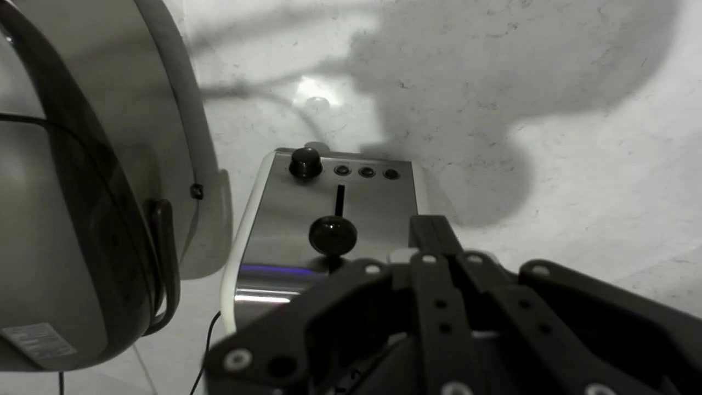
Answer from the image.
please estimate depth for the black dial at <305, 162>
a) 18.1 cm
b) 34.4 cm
b
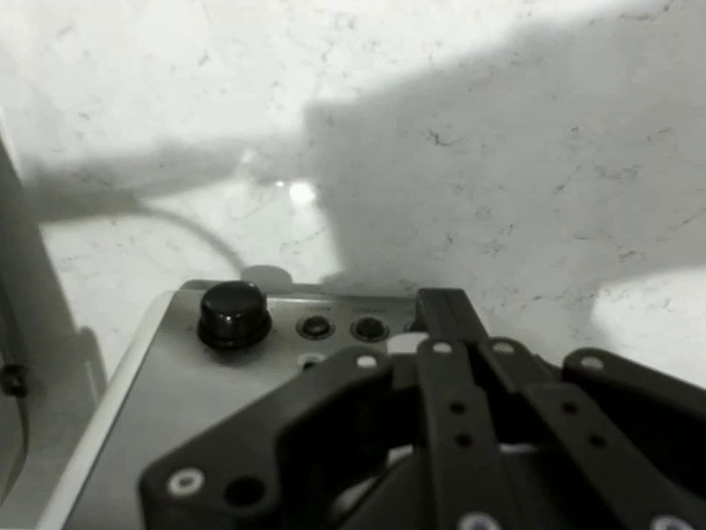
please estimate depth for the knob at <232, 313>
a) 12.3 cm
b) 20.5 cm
b
